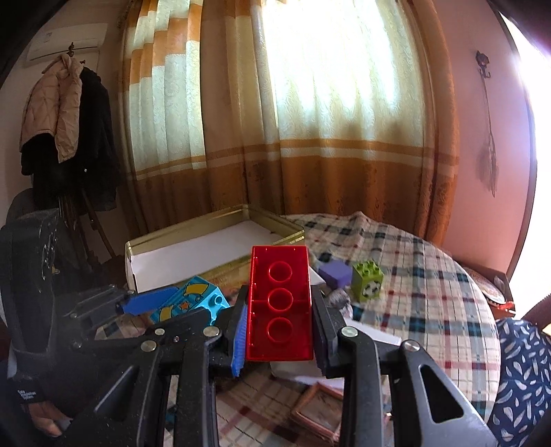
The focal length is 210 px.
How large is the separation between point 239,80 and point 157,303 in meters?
0.873

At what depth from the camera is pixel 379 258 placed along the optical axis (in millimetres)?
330

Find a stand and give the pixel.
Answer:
[96,222]

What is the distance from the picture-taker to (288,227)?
39.0 cm

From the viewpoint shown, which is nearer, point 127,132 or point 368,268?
point 368,268

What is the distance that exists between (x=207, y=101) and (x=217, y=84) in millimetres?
83

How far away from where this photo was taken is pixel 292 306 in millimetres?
101

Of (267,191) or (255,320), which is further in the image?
(267,191)

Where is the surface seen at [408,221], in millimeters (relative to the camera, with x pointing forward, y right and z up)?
(621, 444, 54)

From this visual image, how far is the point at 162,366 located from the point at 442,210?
2.356ft

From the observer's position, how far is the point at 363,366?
0.056 meters

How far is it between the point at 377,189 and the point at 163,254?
0.647 m

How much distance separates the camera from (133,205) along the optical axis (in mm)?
1377

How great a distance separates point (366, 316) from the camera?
22.6 cm

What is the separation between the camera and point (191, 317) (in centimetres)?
14.0

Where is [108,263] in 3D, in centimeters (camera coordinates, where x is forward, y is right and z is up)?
(125.1, -131.8, -20.6)

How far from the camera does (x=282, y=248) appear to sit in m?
0.119

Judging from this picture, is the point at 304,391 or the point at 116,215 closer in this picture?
the point at 304,391
